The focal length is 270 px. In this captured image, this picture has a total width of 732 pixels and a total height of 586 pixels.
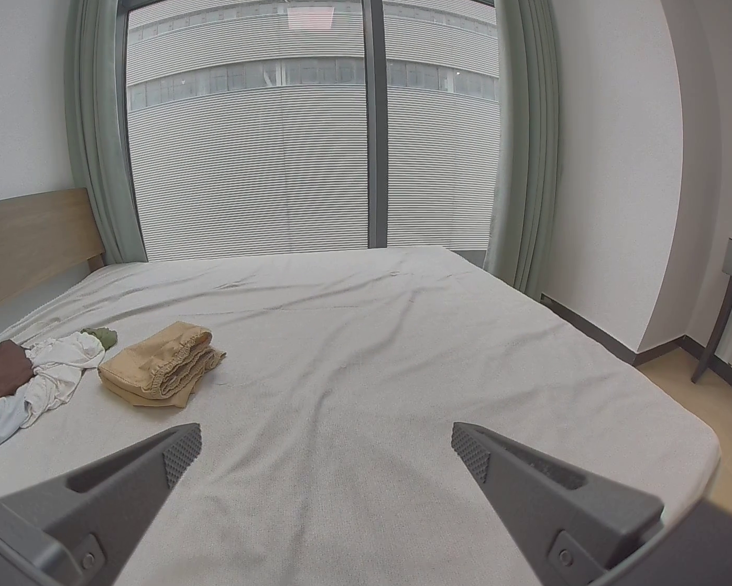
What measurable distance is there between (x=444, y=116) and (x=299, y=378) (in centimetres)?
146.4

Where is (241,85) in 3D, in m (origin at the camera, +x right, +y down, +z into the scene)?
(-0.616, -1.097, 1.104)

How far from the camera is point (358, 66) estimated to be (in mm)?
1209

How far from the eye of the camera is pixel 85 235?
0.95 m

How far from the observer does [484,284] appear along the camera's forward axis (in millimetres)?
987

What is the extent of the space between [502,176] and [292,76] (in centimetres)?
124.8

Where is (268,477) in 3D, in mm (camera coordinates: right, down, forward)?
(-122, 248, 303)

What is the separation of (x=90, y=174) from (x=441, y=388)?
5.984 ft

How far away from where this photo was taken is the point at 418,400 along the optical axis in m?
0.46

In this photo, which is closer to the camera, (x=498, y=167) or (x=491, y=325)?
(x=491, y=325)

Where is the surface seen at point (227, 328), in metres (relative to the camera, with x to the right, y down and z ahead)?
(-0.359, 0.095, 0.644)

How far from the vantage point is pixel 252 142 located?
1.23 meters

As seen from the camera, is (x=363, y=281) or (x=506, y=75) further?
(x=506, y=75)

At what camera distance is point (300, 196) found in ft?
4.59

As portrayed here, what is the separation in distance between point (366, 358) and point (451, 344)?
20.5 cm

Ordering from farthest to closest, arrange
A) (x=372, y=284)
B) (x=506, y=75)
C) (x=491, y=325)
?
(x=506, y=75), (x=372, y=284), (x=491, y=325)

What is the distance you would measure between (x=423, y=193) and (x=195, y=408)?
1406 millimetres

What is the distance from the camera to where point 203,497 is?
0.851ft

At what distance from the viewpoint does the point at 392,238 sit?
1.49m

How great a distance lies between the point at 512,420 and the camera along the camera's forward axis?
407 mm

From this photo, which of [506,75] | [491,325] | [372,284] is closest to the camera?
[491,325]

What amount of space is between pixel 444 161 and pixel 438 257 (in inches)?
21.63

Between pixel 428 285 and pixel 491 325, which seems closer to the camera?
pixel 491 325
